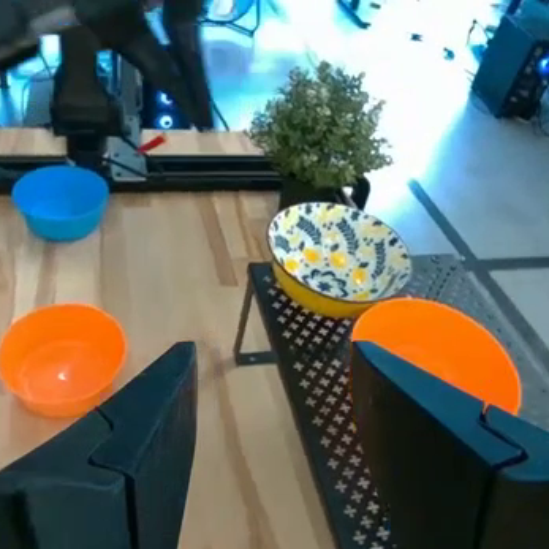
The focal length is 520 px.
Is the orange bowl at (423, 331) further left than the gripper is? Reply YES or NO.
NO.
Quick check: fingertips to the orange bowl at (423, 331), along the approach axis, how far?
27.1 centimetres.
Question for the scene: gripper goes 20 centimetres ahead in its facing direction — is the patterned bowl at (342, 258) still beyond it? Reply YES or NO.
YES.
Could you work out how far sideways the hand needs to shift to line up with the patterned bowl at (342, 258)?
8.5 centimetres right.
